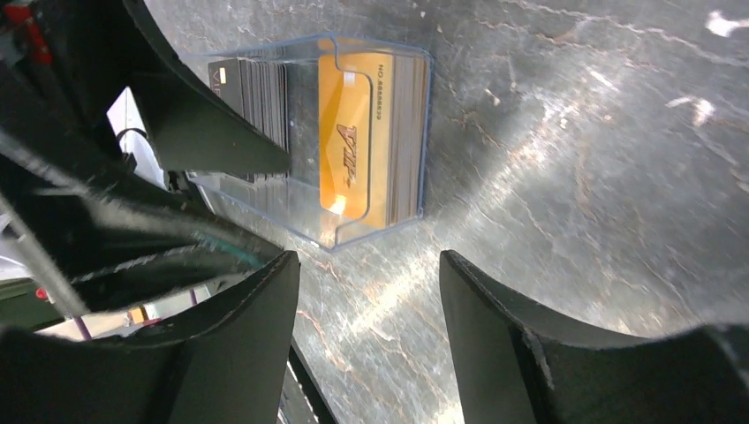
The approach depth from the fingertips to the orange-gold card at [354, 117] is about 7.8 cm.
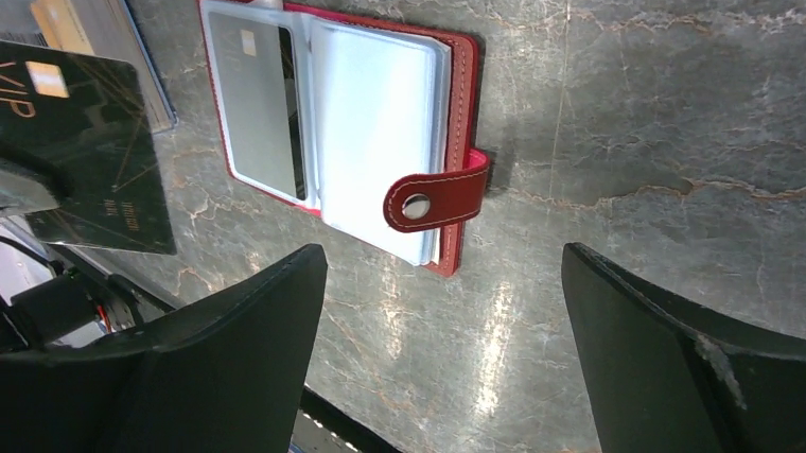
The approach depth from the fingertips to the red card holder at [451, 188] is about 2.0 cm.
